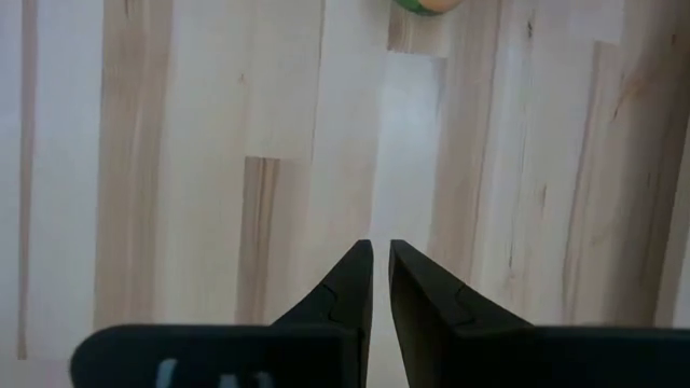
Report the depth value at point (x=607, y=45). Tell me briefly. Point (x=607, y=45) lies at roughly 25.5cm from the camera.
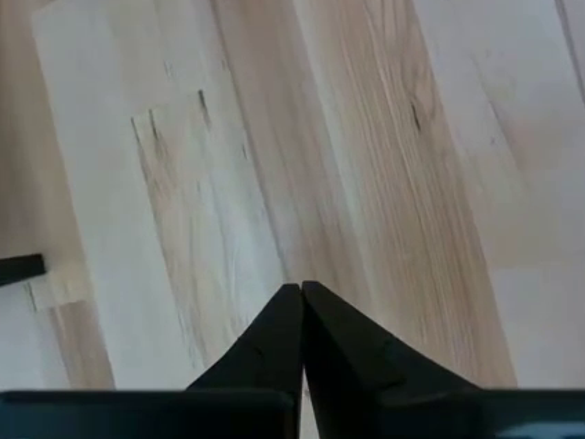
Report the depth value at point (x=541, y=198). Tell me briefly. Point (x=541, y=198) lies at roughly 16.6cm from the camera.
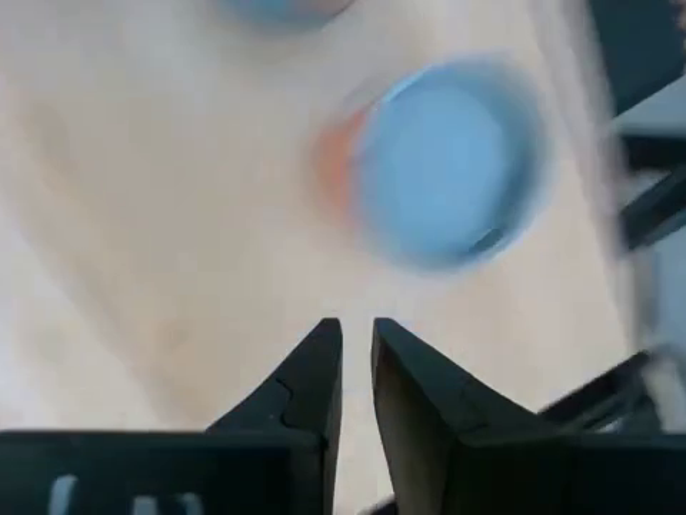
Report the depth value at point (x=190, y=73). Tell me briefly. Point (x=190, y=73) lies at roughly 16.8cm from the camera.
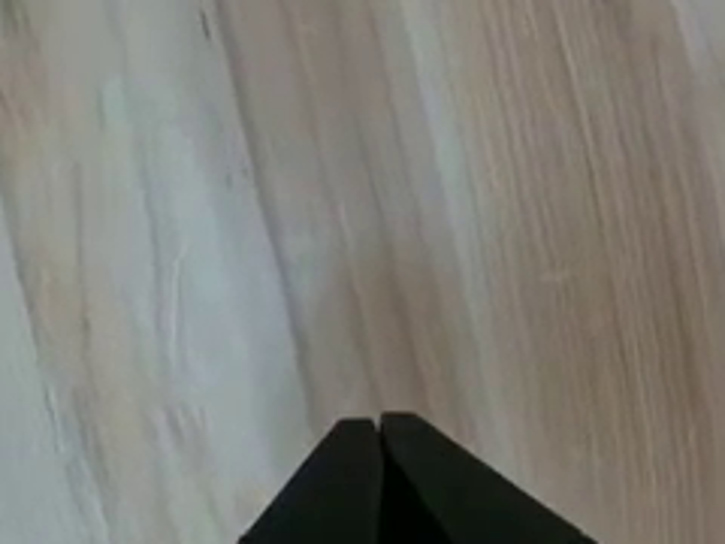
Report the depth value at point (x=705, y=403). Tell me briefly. Point (x=705, y=403) lies at roughly 17.1cm from the camera.
